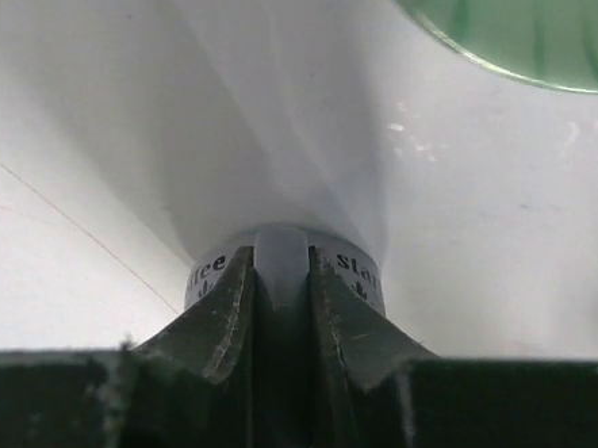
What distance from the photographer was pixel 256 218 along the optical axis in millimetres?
169

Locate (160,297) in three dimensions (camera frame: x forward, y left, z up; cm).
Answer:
(23.4, 6.1, -3.2)

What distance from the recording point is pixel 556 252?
0.532 feet

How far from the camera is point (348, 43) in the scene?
10.8 centimetres

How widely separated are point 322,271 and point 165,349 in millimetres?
49

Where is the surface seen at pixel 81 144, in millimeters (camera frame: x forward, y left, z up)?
(149, 62, 23)

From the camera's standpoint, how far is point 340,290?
0.355ft

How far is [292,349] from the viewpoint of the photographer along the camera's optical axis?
11.2 cm

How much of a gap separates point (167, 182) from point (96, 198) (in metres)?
0.030

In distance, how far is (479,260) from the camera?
17.3 centimetres

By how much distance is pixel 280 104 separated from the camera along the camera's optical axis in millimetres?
126

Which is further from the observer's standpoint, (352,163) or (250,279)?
(352,163)

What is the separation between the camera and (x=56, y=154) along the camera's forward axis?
15.5 cm

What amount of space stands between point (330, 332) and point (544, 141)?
0.242 feet

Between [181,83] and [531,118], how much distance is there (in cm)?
8.1

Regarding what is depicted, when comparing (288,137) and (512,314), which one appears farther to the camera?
(512,314)

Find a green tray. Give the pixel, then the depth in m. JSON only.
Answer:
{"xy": [526, 19], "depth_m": 0.087}

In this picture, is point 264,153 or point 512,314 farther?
point 512,314
